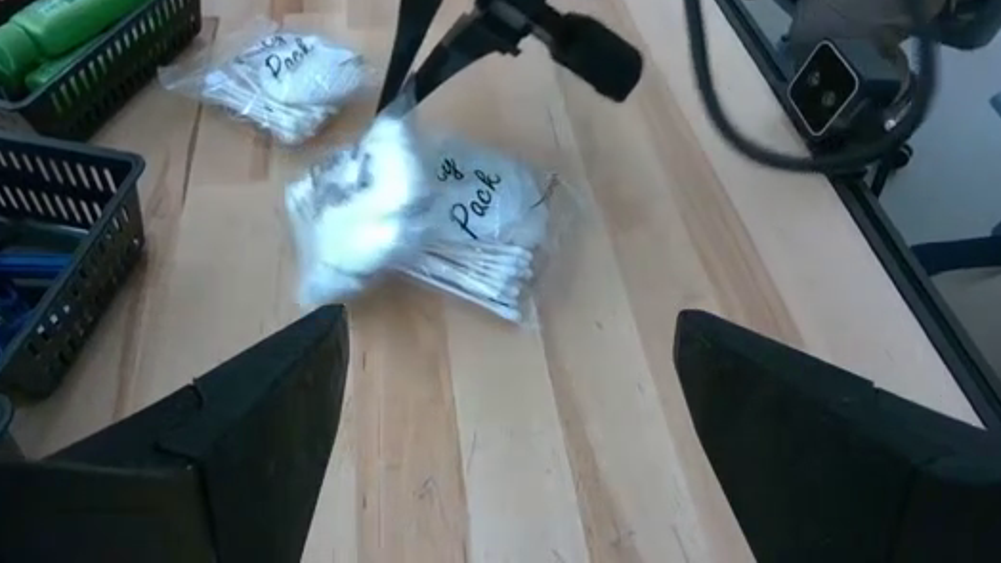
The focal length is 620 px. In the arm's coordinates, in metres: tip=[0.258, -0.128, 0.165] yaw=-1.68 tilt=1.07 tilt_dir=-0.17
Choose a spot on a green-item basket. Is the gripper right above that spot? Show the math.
Green-item basket: pixel (23, 18)
Going straight down, the gripper lands at: (441, 559)
Error right in the picture ≈ -0.239 m
Error up in the picture ≈ 0.248 m
Picture right, in the arm's axes = (cos(yaw), sin(yaw)) = (cos(-1.68), sin(-1.68)) = (-0.109, -0.994)
Picture up, in the arm's axes = (-sin(yaw), cos(yaw)) = (0.994, -0.109)
Move = error right · picture right + error up · picture up = -0.239 · (-0.109, -0.994) + 0.248 · (0.994, -0.109) = (0.273, 0.211) m
New position = tip + move = (0.258, -0.128) + (0.273, 0.211) = (0.531, 0.083) m
Length of the move = √(0.273² + 0.211²) = 0.345 m
Lined up (within 0.02 m)? 0.345 ≥ 0.02, so no
